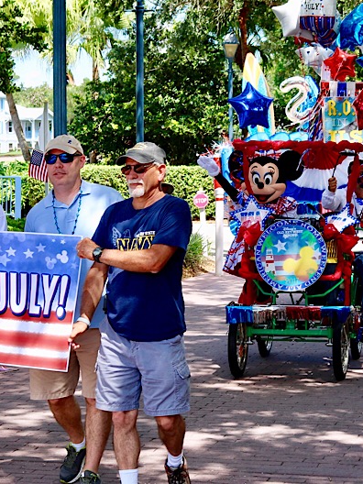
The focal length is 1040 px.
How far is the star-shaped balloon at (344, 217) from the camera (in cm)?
950.8
